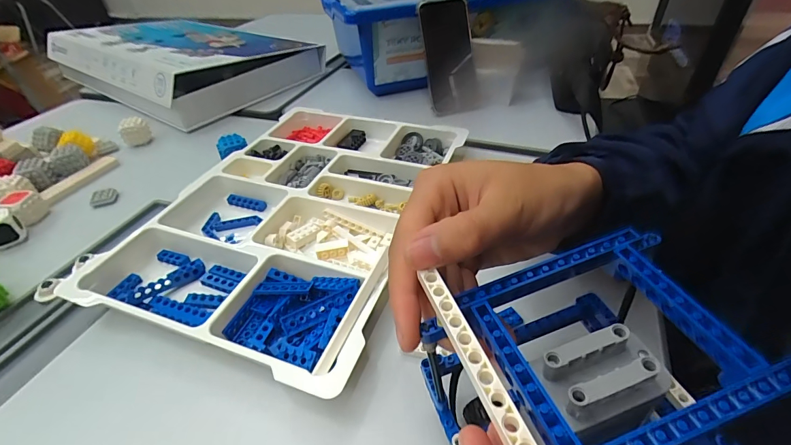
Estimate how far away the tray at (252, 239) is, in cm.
41.7
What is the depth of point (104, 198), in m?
0.466
